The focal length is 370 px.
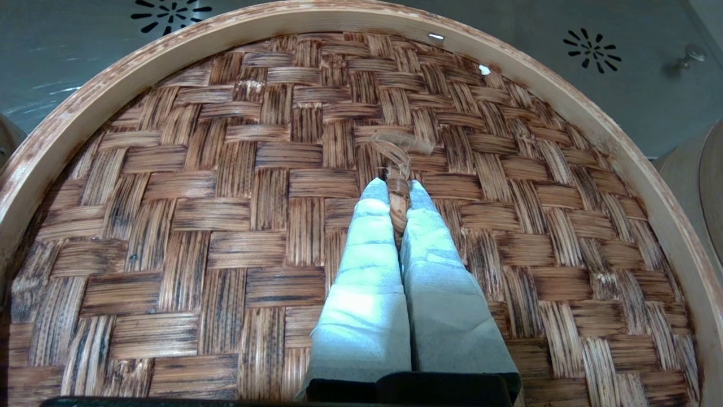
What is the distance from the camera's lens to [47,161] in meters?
0.129

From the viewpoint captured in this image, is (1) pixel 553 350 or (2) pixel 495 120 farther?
(2) pixel 495 120

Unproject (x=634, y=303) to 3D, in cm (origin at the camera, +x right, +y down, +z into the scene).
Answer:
(10.2, 3.6, 13.7)

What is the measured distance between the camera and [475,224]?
144 mm

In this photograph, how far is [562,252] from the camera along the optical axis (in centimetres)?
14.4

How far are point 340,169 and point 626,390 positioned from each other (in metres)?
0.127

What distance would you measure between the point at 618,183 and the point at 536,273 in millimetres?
65

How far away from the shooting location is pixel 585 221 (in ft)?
0.500

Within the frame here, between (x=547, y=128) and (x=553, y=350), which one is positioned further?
(x=547, y=128)

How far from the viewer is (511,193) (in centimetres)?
15.3

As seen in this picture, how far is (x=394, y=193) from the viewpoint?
0.428 feet

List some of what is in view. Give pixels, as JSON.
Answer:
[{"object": "mottled brown bamboo steamer lid", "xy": [226, 225]}]

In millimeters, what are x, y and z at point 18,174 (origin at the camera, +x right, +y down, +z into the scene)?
(-117, -12, 124)

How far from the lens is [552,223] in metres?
0.150

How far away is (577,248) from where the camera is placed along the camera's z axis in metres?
0.146

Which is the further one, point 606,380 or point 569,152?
point 569,152

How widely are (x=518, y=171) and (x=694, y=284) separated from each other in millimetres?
78

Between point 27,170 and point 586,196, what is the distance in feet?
0.706
